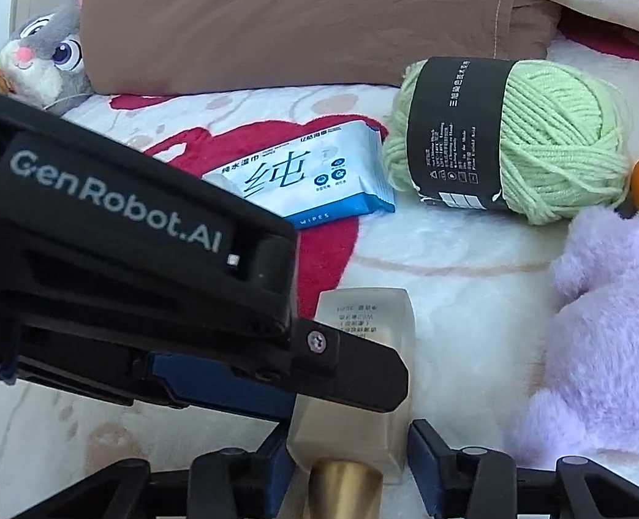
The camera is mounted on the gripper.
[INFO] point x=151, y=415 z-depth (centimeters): 18.6
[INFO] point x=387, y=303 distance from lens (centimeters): 14.5
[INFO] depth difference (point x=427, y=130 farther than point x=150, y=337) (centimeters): 11.1
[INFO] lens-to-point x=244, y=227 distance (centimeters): 7.4
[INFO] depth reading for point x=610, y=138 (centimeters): 15.8
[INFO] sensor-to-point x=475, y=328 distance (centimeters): 16.9
